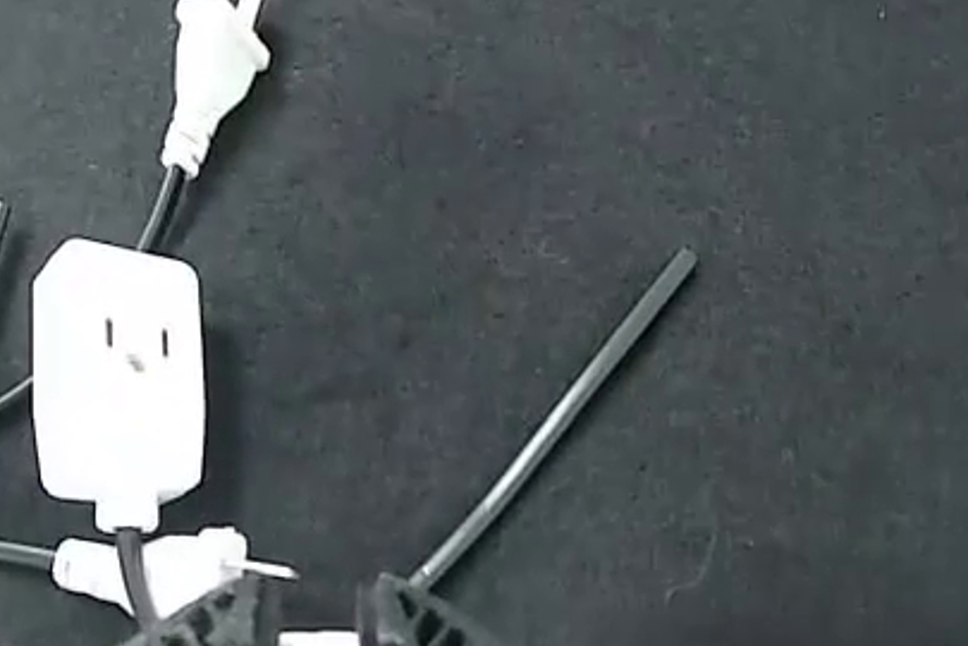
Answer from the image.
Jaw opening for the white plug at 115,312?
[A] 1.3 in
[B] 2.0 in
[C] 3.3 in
A
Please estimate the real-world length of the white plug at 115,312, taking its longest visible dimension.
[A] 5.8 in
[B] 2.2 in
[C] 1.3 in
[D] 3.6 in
B
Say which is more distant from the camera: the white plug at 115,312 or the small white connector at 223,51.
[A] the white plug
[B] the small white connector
B
